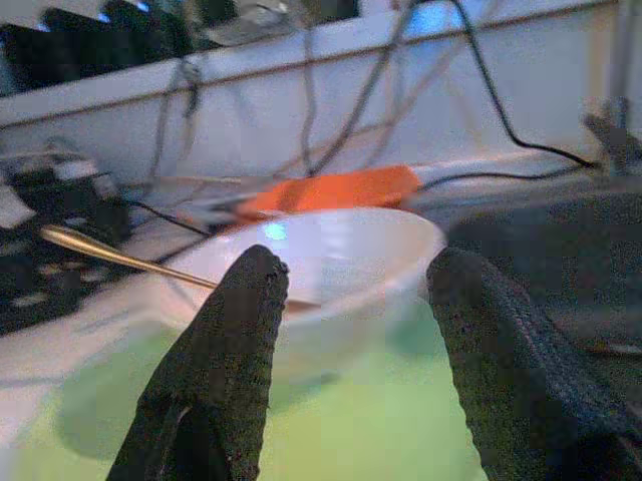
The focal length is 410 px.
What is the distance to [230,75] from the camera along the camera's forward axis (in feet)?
1.795

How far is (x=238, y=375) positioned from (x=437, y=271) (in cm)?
5.8

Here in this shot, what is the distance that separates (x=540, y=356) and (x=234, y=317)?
0.051m

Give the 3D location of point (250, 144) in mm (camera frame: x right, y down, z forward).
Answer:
(-108, -139, 583)

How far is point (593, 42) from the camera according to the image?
0.490 m

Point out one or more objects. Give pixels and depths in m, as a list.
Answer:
- bowl (331, 272): 0.270 m

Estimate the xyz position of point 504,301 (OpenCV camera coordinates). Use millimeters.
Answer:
(32, 11, 73)

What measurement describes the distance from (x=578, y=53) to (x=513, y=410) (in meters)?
0.577

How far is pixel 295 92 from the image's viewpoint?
548 mm

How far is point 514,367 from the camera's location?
6.4 centimetres

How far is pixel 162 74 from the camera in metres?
0.553

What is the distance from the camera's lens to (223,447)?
60mm

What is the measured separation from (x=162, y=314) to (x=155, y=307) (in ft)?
0.034

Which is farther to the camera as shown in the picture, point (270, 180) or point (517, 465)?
point (270, 180)

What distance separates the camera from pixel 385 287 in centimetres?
18.0

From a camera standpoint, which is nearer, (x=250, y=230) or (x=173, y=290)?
(x=173, y=290)

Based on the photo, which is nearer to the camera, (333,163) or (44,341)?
(44,341)

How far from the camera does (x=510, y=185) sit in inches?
21.03
